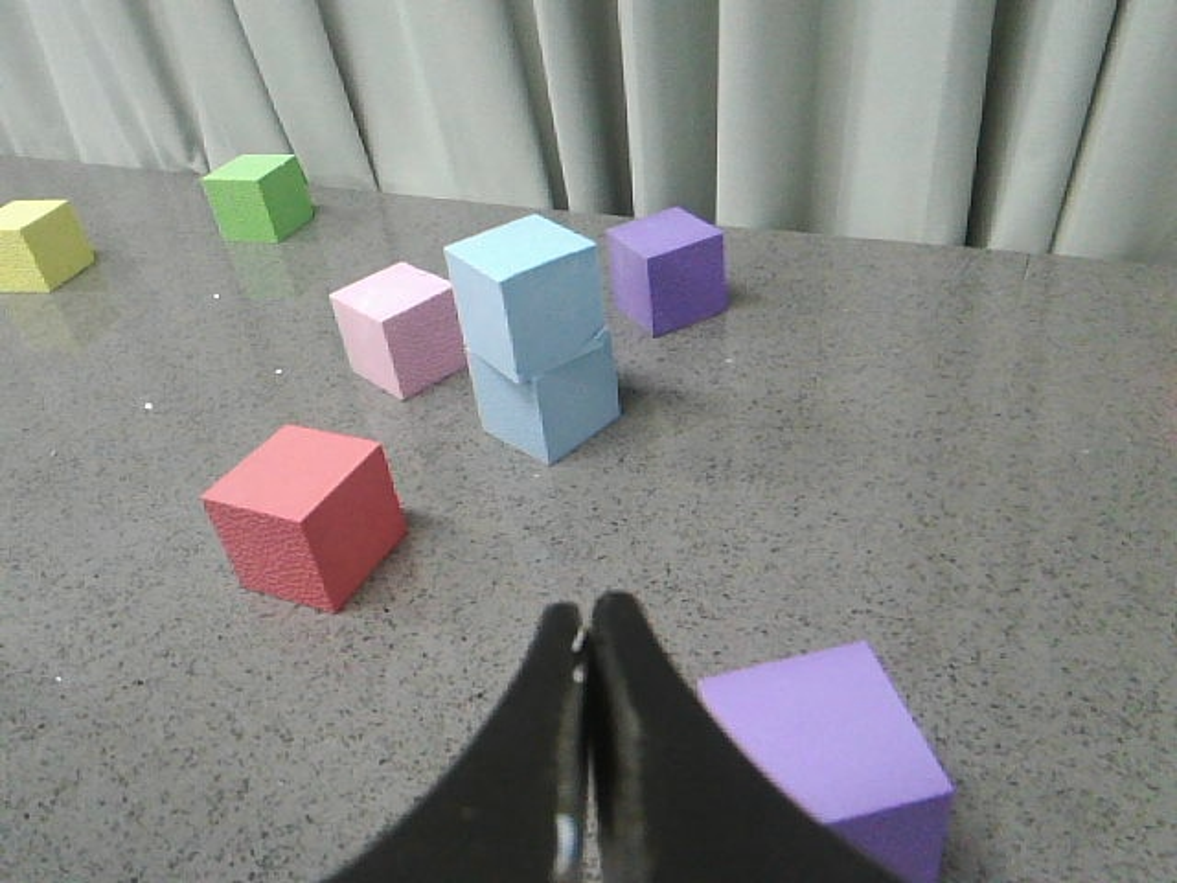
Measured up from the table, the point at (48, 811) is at 0 mm.
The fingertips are 223 mm off the table.
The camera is 317 mm above the table.
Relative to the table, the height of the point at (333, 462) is 59 mm.
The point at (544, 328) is 85 mm above the table.
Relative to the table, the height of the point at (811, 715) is 61 mm.
